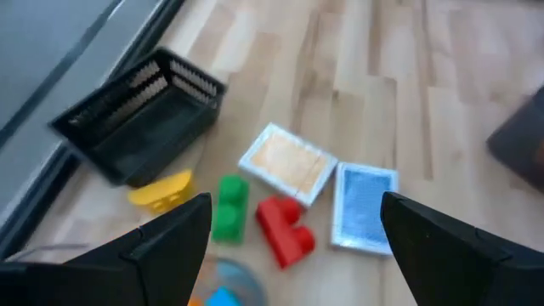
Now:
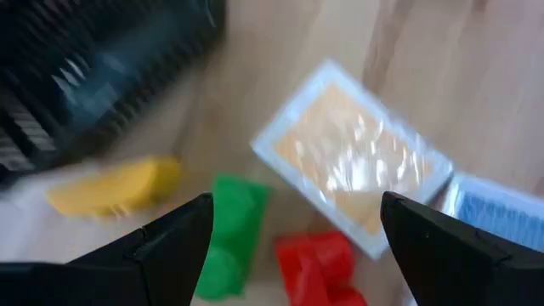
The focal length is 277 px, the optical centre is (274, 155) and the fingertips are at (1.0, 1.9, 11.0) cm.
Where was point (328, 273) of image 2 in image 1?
[287, 219]
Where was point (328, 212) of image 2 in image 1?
[281, 187]
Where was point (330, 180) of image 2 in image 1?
[279, 173]
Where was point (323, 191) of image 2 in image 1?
[276, 178]
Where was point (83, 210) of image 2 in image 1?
[150, 200]
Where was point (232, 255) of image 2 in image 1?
[235, 208]
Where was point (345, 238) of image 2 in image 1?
[293, 199]
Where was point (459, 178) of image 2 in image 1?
[341, 164]
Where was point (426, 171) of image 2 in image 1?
[324, 163]
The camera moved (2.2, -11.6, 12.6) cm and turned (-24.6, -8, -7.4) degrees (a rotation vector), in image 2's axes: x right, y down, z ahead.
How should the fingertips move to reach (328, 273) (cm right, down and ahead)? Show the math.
In image 1: (287, 219)
Lens distortion: small
Corrected for the turn = (287, 219) rotated by (24.6, 8, 7.4) degrees = (326, 102)
Disparity in y = 102 - 273 = -171 px
Pixels from centre = 102 - 155 = -53 px
Depth = (focal length × move down - pixels from centre × move ahead) / disparity = (277 × (-11.6) - (-53) × 12.6) / (-171) = (-3213.2 - (-667.8)) / (-171) = -2545.4 / (-171) = 14.9 cm
Right of the camera = (x - centre x) × depth / focal length = (328 - 274) × 14.9 / 277 = 2.9 cm
Down from the camera = (y - centre y) × depth / focal length = (273 - 155) × 14.9 / 277 = 6.3 cm
From the fingertips = (right, down, depth) - fingertips = (2.9, 6.3, 14.9) - (1.0, 1.9, 11.0) = (1.9, 4.4, 3.9) cm
If I closed now, would that point be between the fingertips? no
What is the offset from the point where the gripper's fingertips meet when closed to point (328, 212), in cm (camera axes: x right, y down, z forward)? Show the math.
In image 1: (281, 187)
Lens distortion: small
Corrected for the turn = (281, 187) rotated by (24.6, 8, 7.4) degrees = (325, 68)
Disparity in y = 68 - 212 = -144 px
Pixels from centre = 68 - 155 = -87 px
Depth = (focal length × move down - pixels from centre × move ahead) / disparity = (277 × (-11.6) - (-87) × 12.6) / (-144) = (-3213.2 - (-1096.2)) / (-144) = -2117 / (-144) = 14.7 cm
Right of the camera = (x - centre x) × depth / focal length = (328 - 274) × 14.7 / 277 = 2.9 cm
Down from the camera = (y - centre y) × depth / focal length = (212 - 155) × 14.7 / 277 = 3.0 cm
From the fingertips = (right, down, depth) - fingertips = (2.9, 3.0, 14.7) - (1.0, 1.9, 11.0) = (1.9, 1.1, 3.7) cm
If I closed now, would that point be between the fingertips? no
